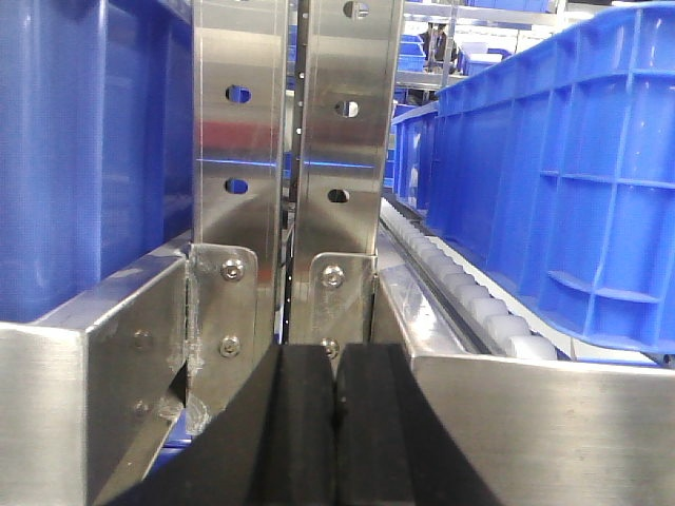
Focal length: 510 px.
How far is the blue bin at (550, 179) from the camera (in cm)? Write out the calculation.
Real span ≈ 16.1 cm
Edge pixels: (550, 39), (550, 323)
Apparent span = 323 - 39 = 284 px
Depth = focal length · real span / apparent span = 510 · 16.1 / 284 = 28.9 cm
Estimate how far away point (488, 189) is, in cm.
39.5
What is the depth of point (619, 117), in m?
0.24
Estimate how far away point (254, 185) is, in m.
0.26
